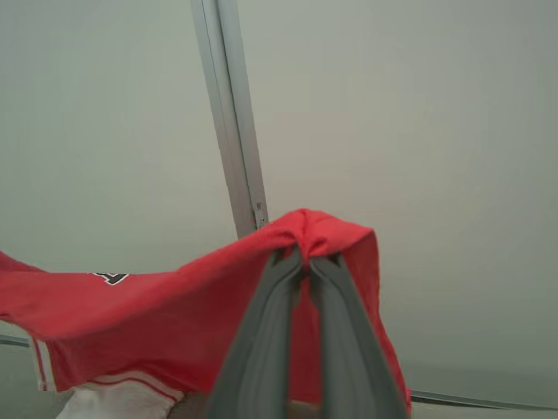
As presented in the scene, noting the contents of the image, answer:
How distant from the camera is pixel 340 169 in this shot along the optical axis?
17.80 inches

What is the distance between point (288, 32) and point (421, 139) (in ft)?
0.807

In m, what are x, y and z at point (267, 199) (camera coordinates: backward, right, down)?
(-0.511, -0.019, -0.018)

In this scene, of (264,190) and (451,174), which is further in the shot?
(264,190)

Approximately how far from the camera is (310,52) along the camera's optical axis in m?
0.402

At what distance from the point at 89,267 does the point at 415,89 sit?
0.771 m

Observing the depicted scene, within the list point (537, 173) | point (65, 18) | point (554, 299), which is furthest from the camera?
point (65, 18)

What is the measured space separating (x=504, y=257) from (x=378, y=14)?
1.380 feet

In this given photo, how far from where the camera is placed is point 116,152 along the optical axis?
1.827 ft

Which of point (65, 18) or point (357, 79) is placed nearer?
point (357, 79)

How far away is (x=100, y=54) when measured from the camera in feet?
1.616

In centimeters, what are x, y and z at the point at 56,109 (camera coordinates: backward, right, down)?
(-55.9, -41.2, -18.7)

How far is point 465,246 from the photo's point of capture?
441mm

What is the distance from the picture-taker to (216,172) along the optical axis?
1.702 feet

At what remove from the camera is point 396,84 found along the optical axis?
1.260 feet

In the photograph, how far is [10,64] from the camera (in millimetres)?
550

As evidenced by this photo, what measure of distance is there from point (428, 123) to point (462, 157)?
0.242 feet

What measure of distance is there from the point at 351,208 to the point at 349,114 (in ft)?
0.494

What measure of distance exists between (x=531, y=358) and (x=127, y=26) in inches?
36.19

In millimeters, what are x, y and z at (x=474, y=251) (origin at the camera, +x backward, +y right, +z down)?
(-439, 325, 69)

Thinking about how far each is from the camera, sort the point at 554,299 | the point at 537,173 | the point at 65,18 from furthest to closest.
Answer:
the point at 65,18 > the point at 554,299 > the point at 537,173

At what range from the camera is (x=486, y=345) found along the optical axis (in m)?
0.499

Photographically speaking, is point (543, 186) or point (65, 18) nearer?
point (543, 186)
